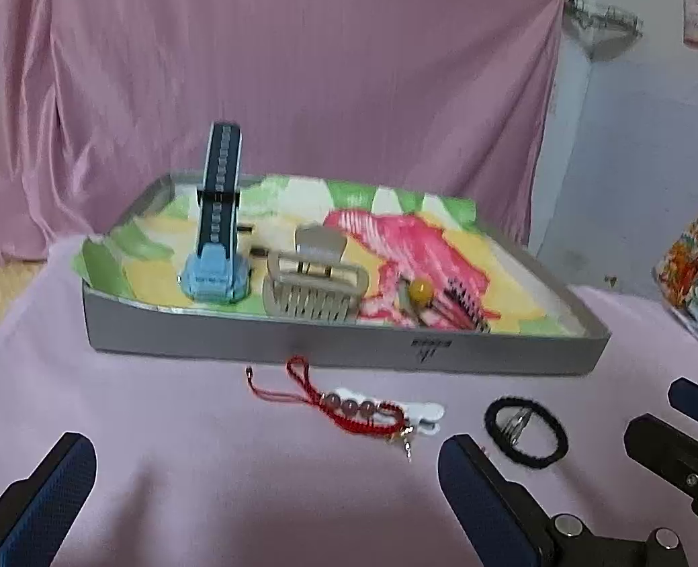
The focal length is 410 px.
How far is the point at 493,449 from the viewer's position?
194 millimetres

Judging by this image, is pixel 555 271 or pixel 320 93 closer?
pixel 320 93

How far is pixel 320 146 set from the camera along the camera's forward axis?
998mm

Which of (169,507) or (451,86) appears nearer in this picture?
(169,507)

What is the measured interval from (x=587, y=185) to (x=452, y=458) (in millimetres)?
1461

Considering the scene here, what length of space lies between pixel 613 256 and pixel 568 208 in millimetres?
274

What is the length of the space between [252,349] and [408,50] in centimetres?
101.8

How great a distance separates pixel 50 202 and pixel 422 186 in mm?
906

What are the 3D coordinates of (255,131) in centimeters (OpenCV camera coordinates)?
(-21.1, -37.0, 93.0)

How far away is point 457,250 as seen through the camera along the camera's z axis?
41.4 centimetres

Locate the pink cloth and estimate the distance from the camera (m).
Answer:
[207, 558], 0.112 m

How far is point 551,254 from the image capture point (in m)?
1.407

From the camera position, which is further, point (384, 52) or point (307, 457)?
point (384, 52)

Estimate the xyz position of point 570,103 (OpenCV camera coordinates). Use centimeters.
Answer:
(80.6, -63.4, 121.3)

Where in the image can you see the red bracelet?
(359, 410)

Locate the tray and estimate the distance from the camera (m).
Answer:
(342, 340), 0.204 m

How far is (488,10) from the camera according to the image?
36.97 inches

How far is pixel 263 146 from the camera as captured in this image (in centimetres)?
95.0

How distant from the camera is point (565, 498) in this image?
172mm

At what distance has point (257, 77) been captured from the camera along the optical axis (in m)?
0.882
